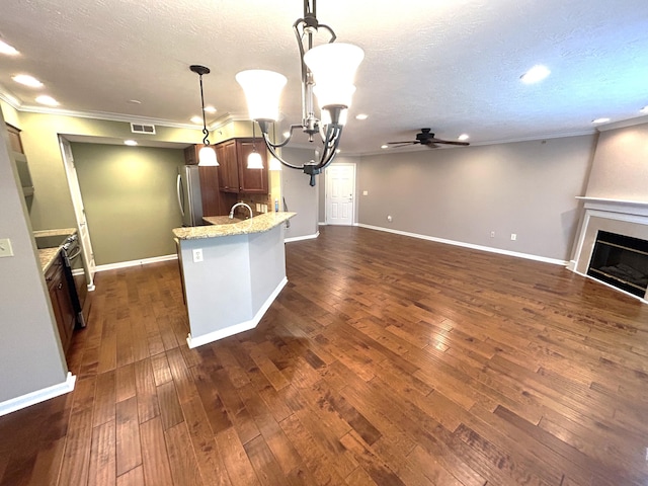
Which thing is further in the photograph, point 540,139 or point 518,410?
point 540,139

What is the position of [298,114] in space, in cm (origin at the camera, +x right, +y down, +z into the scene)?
(-36, -178, 359)

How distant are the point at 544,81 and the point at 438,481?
323 cm

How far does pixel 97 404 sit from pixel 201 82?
279 centimetres

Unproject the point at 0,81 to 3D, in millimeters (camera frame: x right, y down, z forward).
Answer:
(-3108, -1552, 2486)

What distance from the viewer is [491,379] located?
84.4 inches

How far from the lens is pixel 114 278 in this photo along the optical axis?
4258 millimetres

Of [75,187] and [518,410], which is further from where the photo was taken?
[75,187]

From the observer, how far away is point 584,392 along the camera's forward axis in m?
2.01

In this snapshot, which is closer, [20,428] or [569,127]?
[20,428]

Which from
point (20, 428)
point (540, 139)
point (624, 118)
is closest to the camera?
point (20, 428)

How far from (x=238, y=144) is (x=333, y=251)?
3.01 m

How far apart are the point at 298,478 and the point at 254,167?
3012mm

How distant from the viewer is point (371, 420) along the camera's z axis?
1760 millimetres

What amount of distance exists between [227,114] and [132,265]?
338 cm

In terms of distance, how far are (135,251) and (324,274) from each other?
3.63 meters

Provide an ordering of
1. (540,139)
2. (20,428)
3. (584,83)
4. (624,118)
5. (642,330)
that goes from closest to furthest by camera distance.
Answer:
(20,428) < (584,83) < (642,330) < (624,118) < (540,139)

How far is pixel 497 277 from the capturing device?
438 centimetres

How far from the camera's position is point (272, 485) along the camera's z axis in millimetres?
1374

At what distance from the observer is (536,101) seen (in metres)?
2.92

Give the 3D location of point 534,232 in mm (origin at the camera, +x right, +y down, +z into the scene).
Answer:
(4313, -218, 5312)

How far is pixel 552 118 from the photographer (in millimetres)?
3676

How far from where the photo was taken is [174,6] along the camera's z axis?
1.37m
